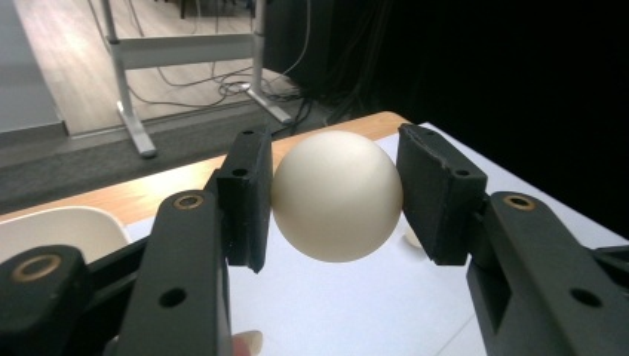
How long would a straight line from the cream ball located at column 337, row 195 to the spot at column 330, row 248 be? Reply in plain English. The distance from the cream ball located at column 337, row 195 to the spot at column 330, row 248 is 1.8 cm.
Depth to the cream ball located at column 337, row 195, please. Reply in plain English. The camera sees the cream ball located at column 337, row 195 at a depth of 9.8 cm.
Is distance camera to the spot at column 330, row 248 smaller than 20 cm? Yes.
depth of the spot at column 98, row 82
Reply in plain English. The spot at column 98, row 82 appears at a camera distance of 199.6 cm.
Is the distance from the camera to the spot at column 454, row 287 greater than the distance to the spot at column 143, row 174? No.
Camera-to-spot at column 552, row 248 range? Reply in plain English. The camera is separated from the spot at column 552, row 248 by 6.3 cm.
